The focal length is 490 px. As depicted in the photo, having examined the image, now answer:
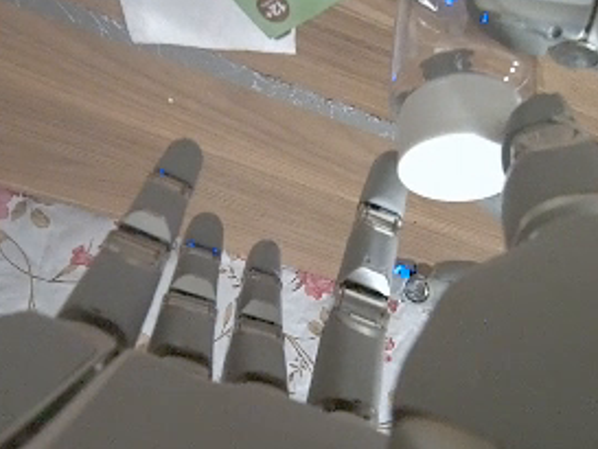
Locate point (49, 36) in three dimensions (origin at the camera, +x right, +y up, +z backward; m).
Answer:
(-0.163, 0.112, -0.334)

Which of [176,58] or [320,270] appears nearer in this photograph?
[176,58]

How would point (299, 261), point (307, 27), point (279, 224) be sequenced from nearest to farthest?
point (307, 27) < point (279, 224) < point (299, 261)

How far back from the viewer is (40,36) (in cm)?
33.5

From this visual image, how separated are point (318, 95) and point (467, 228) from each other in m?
0.210

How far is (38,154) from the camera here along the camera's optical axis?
449mm

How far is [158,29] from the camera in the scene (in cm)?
30.8

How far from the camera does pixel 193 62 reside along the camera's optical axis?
33.6 cm

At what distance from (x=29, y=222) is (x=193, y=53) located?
0.303 metres

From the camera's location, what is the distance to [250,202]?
475mm

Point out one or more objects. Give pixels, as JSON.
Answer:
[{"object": "clear medicine bottle", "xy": [443, 25]}]

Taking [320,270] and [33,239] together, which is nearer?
[33,239]

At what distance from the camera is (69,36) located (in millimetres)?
332

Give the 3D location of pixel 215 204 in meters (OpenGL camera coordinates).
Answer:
(-0.082, 0.016, -0.486)

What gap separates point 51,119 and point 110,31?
120 millimetres

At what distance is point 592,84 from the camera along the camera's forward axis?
30.8cm

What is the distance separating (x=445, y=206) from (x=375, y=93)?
146mm

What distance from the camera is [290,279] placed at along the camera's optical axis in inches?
23.40
